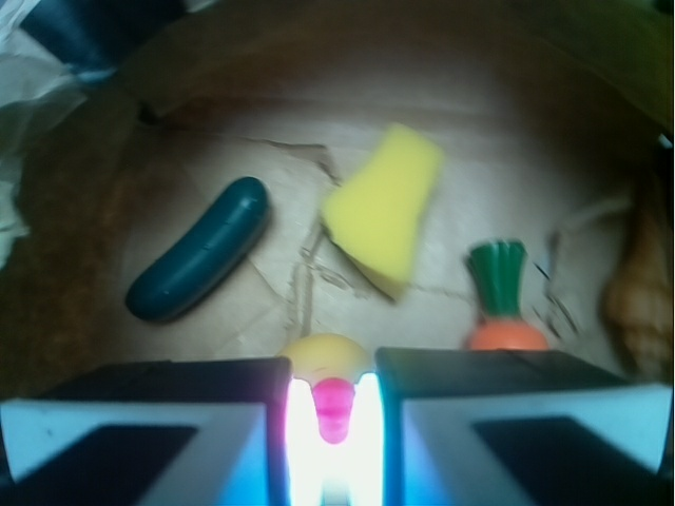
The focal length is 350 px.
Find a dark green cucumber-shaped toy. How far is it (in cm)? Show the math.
Pixel: (186, 273)
Endpoints: (140, 319), (266, 191)
Size in pixels = √((266 - 140)² + (319 - 191)²) = 180 px
True size ≈ 7.3 cm
Distance = focal length × true size / size in pixels = 350 × 7.3 / 180 = 14.2 cm
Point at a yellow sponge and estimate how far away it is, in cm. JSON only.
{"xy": [373, 213], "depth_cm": 14.5}
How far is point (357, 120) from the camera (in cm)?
16.0
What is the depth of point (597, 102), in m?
0.131
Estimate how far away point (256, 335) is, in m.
0.151
